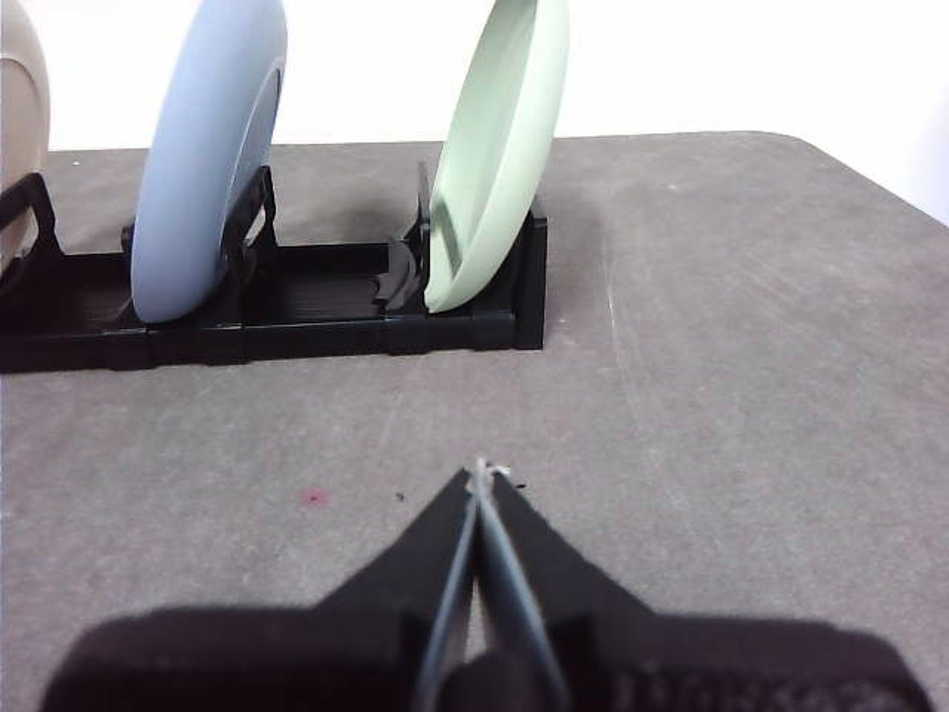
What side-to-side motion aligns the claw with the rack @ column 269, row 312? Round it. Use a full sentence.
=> In the left-right direction, the rack @ column 269, row 312 is displaced from the claw by 13 cm left.
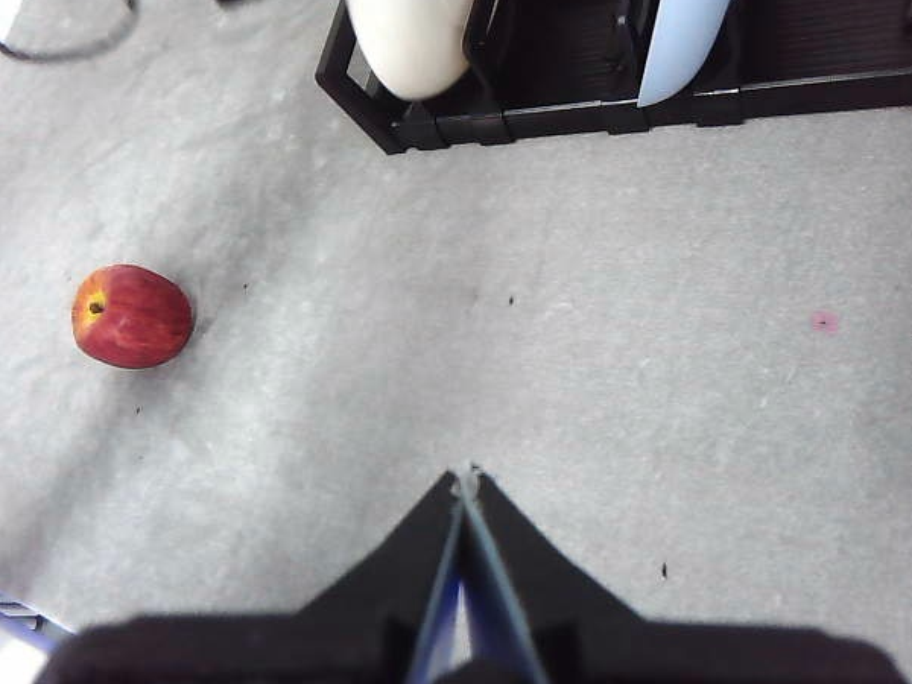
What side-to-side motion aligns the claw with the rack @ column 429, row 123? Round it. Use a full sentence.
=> In the left-right direction, the rack @ column 429, row 123 is displaced from the claw by 3 cm left.
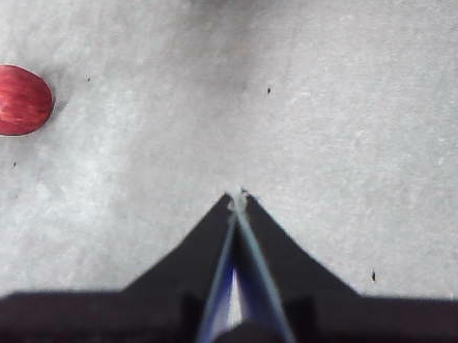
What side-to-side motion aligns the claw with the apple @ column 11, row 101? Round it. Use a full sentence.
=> In the left-right direction, the apple @ column 11, row 101 is displaced from the claw by 23 cm left.
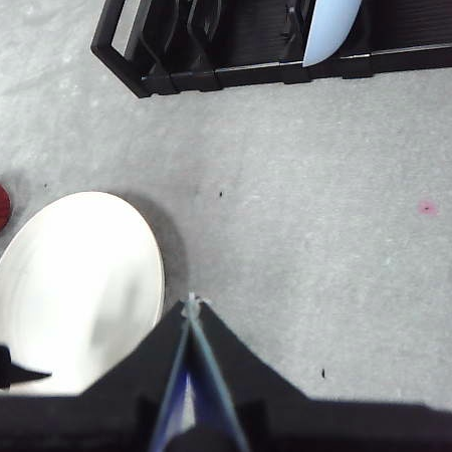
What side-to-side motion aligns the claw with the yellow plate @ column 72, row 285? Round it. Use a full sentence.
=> In the left-right direction, the yellow plate @ column 72, row 285 is displaced from the claw by 12 cm left.
